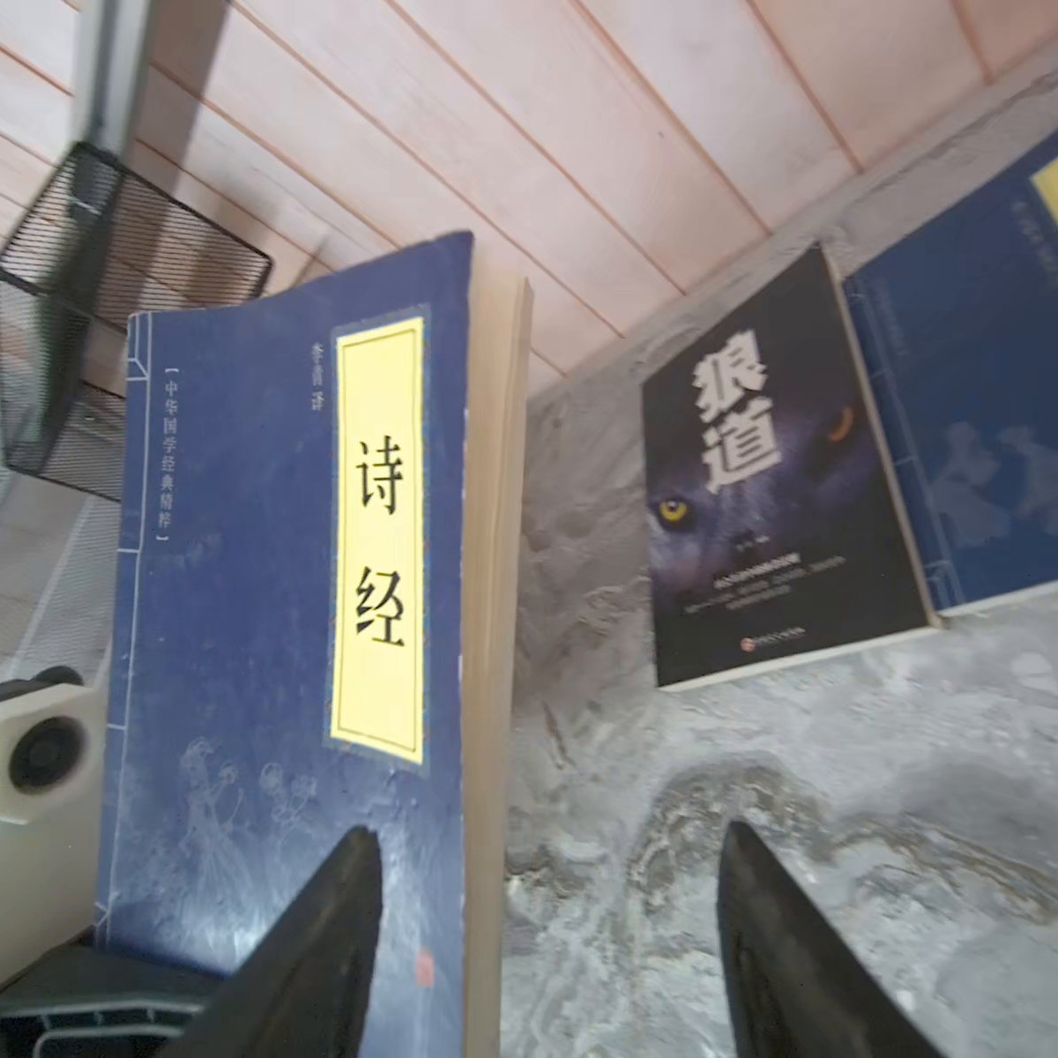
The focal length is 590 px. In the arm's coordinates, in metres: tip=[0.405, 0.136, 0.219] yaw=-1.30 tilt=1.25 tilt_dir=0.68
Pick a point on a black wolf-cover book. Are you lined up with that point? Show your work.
Black wolf-cover book: pixel (783, 567)
Going straight down, the gripper lands at: (1013, 910)
Offset right in the image ≈ -0.045 m
Offset up in the image ≈ 0.140 m
Image right, in the arm's axes = (cos(yaw), sin(yaw)) = (cos(-1.30), sin(-1.30)) = (0.267, -0.964)
Image up, in the arm's axes = (-sin(yaw), cos(yaw)) = (0.964, 0.267)
Move = offset right × image right + offset up × image up = -0.045 × (0.267, -0.964) + 0.140 × (0.964, 0.267) = (0.123, 0.081) m
New position = tip + move = (0.405, 0.136) + (0.123, 0.081) = (0.528, 0.217) m
Length of the move = √(0.123² + 0.081²) = 0.147 m
Lined up (within 0.02 m)? 0.147 ≥ 0.02, so no
